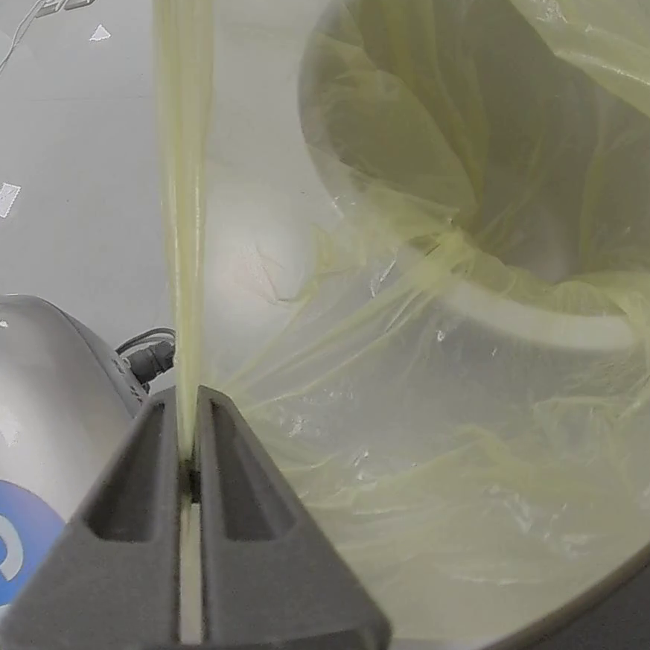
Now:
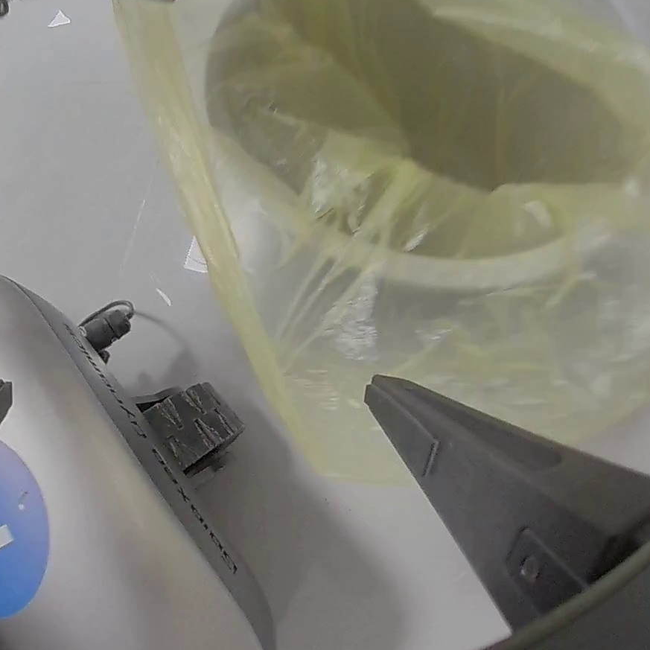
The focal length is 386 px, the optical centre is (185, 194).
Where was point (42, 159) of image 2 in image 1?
[82, 173]
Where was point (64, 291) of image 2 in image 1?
[99, 312]
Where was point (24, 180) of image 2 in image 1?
[62, 193]
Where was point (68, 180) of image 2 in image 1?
[109, 196]
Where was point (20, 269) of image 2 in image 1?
[54, 284]
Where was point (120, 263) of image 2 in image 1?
[161, 286]
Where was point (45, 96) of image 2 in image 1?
[88, 108]
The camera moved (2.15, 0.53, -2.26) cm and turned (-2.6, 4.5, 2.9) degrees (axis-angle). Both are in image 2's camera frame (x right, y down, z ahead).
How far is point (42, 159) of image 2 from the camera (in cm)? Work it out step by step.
Same point in image 1: (82, 173)
Lens distortion: small
With the camera's turn undone = (82, 173) rotated by (2.6, -4.5, -2.9) degrees = (47, 161)
Shift in x = 47 - 42 = 5 px, too small to triangulate
Depth ≈ 62.1 cm
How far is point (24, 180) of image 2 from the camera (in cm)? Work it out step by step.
Same point in image 1: (62, 193)
Lens distortion: too large to triangulate
Depth ≈ 62.2 cm
